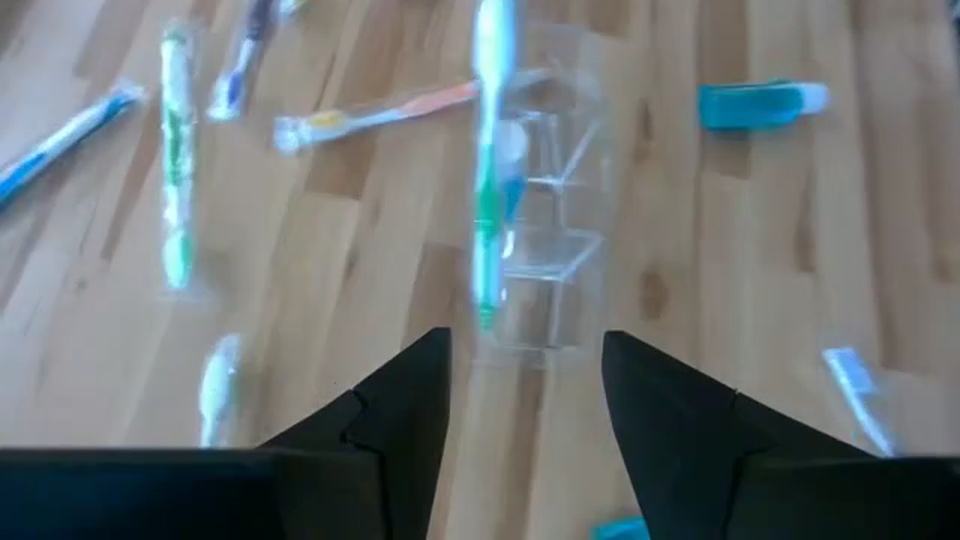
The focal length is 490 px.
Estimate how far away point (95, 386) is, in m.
0.266
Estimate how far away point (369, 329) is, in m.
0.291
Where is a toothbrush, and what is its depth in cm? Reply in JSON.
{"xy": [128, 95], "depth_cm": 31.3}
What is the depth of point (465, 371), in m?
0.289
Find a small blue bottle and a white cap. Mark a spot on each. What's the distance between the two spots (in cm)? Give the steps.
Small blue bottle: at (765, 105), depth ≈ 34.8 cm
White cap: at (815, 90), depth ≈ 35.2 cm
Offset in the image plane ≈ 4.1 cm
Depth offset = 35.2 - 34.8 = 0.4 cm
Straight-line distance = sqrt(offset in the image plane^2 + depth offset^2) = sqrt(4.1^2 + 0.4^2) = 4.1 cm
